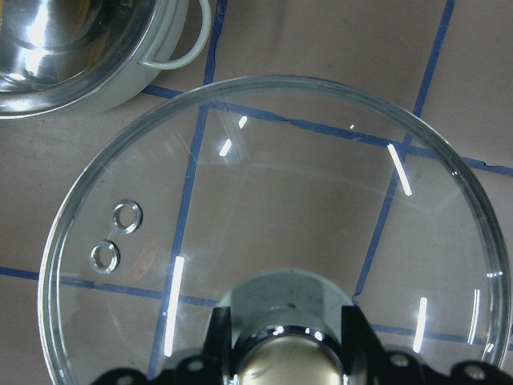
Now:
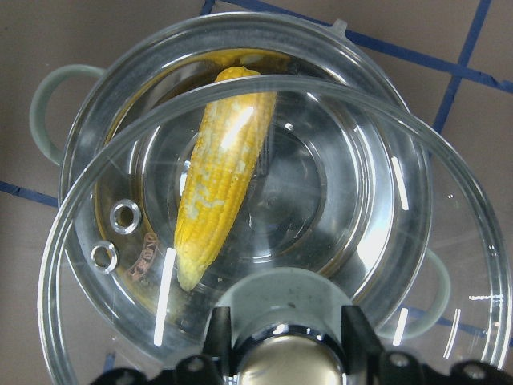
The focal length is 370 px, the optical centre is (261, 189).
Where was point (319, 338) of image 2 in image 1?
moved
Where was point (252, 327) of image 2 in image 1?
moved
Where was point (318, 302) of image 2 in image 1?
moved
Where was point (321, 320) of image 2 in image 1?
moved
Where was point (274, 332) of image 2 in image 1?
moved
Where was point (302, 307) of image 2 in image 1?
moved
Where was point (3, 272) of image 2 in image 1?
out of view
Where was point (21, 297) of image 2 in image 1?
out of view
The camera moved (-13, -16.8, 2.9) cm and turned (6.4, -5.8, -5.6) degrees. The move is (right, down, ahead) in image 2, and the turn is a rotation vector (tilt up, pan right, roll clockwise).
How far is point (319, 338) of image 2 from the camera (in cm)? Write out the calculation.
Same point in image 1: it moved, so can't triangulate
Depth by eye ≈ 13.2 cm
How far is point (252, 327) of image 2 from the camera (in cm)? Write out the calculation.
Same point in image 1: it moved, so can't triangulate
Depth by eye ≈ 13.7 cm
